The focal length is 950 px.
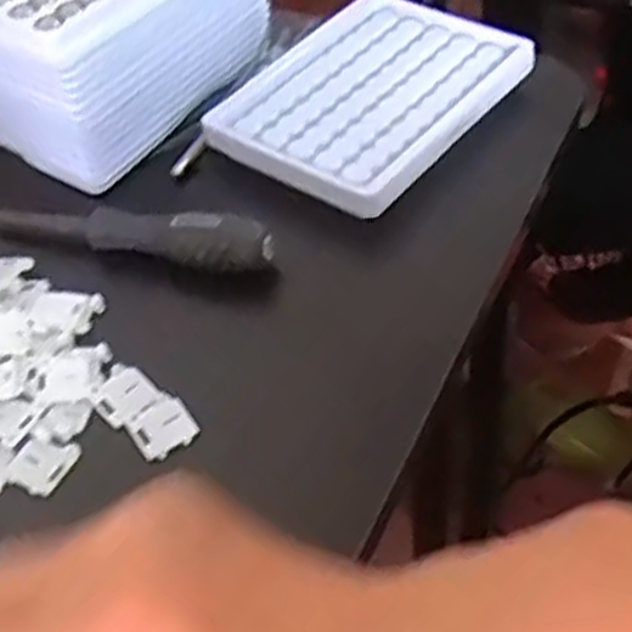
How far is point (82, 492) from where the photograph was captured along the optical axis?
0.32 m

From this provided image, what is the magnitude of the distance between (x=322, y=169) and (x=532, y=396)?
849 mm

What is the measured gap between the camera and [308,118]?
0.43 m

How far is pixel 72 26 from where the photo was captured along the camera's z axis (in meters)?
0.38

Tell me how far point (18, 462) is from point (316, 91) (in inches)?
8.60

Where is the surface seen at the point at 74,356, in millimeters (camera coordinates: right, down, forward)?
(-92, 15, 361)

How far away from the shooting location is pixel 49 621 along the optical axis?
168 mm

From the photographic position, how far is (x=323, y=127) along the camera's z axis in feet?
1.40

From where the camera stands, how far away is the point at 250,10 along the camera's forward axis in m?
0.46

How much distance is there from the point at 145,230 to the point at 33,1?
0.339ft

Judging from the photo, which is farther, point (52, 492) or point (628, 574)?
point (52, 492)

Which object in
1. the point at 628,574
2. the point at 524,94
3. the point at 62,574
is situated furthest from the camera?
the point at 524,94

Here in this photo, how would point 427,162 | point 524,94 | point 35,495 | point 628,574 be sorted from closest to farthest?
point 628,574 < point 35,495 < point 427,162 < point 524,94

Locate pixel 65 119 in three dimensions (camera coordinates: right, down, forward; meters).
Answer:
(-0.107, -0.084, 0.406)

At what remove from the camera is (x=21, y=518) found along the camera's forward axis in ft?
1.05

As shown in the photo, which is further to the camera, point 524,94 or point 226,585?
point 524,94

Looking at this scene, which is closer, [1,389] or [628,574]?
[628,574]

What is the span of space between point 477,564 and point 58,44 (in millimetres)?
269

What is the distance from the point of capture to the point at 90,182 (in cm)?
42.7

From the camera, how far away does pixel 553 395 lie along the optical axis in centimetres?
118.8

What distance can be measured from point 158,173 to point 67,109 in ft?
0.17

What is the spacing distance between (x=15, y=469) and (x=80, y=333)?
0.208 ft

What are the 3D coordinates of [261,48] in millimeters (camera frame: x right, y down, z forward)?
(-27, -135, 478)
